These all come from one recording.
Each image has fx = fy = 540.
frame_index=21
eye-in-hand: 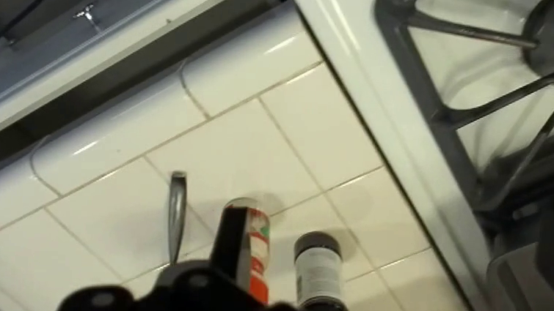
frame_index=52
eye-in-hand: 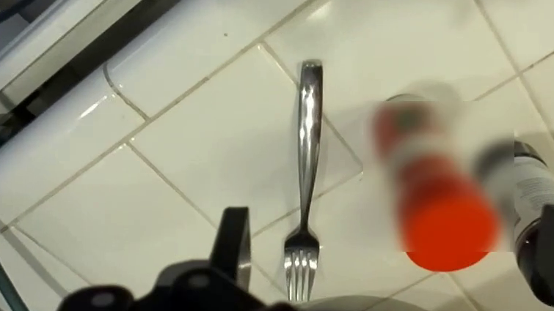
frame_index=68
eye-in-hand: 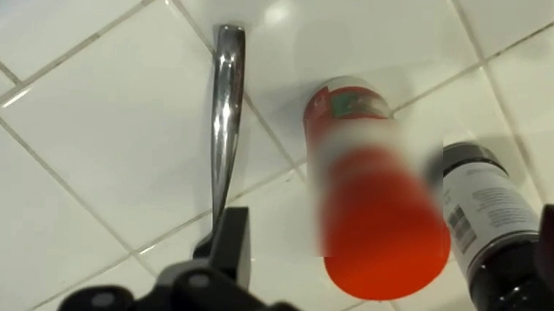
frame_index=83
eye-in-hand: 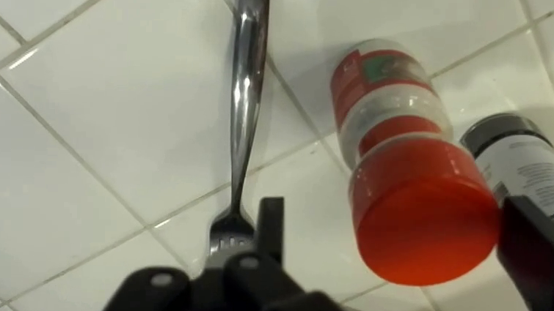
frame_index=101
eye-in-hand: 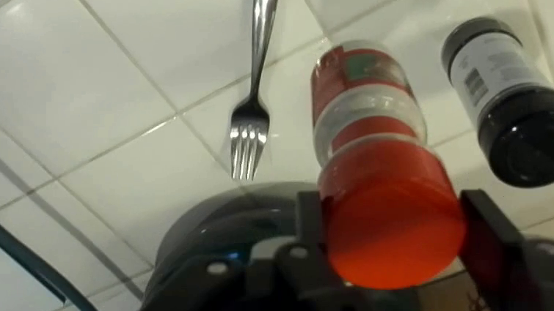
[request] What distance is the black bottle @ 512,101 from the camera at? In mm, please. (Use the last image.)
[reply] 241
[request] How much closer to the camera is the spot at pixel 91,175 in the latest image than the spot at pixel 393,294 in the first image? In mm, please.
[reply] 155
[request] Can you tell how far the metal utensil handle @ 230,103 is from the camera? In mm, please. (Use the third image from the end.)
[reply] 265
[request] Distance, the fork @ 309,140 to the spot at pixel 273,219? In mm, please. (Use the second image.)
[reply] 71
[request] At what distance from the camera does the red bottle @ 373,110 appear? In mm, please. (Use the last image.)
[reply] 185
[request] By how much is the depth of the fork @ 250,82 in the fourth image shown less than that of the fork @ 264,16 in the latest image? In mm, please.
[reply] 58
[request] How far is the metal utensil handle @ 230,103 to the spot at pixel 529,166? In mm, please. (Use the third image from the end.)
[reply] 170
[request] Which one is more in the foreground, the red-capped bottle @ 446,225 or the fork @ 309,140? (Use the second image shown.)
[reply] red-capped bottle
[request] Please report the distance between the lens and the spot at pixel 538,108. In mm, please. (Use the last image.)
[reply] 230
